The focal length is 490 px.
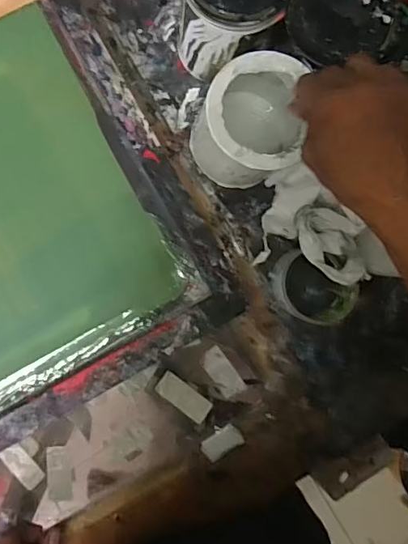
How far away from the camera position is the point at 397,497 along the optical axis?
1.385m

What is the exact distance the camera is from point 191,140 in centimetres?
56.9

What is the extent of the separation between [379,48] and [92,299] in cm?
40.8

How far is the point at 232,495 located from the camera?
60.5cm

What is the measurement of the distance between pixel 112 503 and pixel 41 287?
0.247m

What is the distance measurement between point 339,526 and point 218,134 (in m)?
1.291

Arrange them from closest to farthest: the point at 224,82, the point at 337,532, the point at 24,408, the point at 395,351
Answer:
the point at 224,82, the point at 24,408, the point at 395,351, the point at 337,532

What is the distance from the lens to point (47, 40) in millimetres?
544

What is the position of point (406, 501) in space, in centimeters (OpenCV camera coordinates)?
(49.0, 54.3, 138.3)

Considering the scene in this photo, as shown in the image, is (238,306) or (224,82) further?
(238,306)

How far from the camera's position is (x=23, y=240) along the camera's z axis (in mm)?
564

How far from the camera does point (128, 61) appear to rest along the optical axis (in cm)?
56.2

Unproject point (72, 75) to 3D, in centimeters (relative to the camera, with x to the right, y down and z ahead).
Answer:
(-15.9, -23.9, 55.0)

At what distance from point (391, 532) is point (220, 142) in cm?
130.8

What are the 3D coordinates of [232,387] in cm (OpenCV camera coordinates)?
(2.9, 12.4, 59.2)

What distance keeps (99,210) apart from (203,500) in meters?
0.346

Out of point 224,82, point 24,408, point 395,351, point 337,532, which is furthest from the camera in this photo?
point 337,532

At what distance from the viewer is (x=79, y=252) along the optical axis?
0.582 m

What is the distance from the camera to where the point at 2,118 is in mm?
551

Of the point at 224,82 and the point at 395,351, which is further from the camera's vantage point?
the point at 395,351

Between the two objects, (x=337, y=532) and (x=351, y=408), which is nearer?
(x=351, y=408)

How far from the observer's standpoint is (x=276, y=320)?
589 millimetres
